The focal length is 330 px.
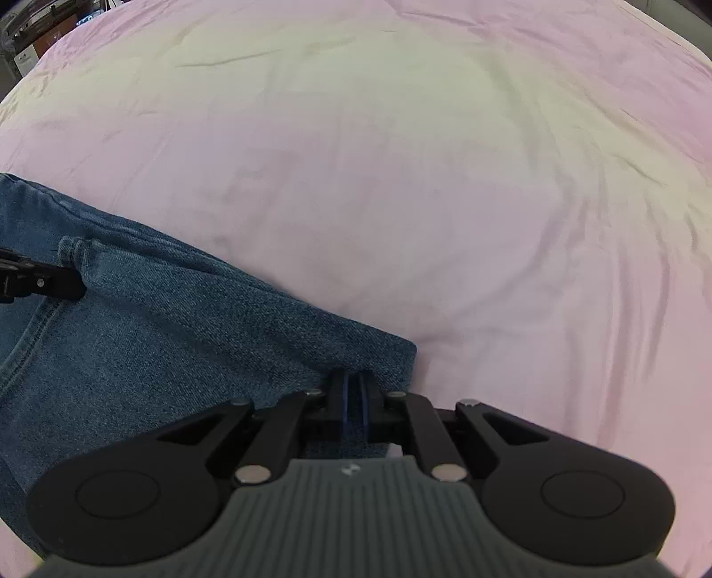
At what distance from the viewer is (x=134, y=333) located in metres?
0.144

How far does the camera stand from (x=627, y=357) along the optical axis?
0.499 ft

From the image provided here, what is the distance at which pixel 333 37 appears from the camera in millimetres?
261

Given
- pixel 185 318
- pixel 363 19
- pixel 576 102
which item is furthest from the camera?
pixel 363 19

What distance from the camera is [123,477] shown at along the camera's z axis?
0.047 metres

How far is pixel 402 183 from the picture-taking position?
0.190 meters

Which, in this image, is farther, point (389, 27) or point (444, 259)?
point (389, 27)

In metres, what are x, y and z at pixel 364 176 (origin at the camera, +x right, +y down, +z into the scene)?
(0.007, -0.076, 0.191)

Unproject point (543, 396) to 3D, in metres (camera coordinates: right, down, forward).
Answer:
(0.101, 0.051, 0.149)

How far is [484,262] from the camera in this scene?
0.562 ft

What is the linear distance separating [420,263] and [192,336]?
0.121 m

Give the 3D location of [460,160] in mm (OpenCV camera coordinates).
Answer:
(72, -93, 196)

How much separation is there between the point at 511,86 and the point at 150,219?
0.319m

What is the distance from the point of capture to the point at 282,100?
219 mm

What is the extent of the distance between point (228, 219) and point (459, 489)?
18.0 cm

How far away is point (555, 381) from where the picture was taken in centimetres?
15.1

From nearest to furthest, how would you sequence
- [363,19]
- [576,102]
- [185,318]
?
1. [185,318]
2. [576,102]
3. [363,19]

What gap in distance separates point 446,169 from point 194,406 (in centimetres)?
19.7

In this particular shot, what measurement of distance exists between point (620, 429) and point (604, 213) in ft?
0.493

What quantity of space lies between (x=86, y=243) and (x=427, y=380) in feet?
0.703

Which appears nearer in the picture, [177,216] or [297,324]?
[297,324]

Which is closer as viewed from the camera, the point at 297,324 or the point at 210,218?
the point at 297,324

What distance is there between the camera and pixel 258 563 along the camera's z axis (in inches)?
1.36
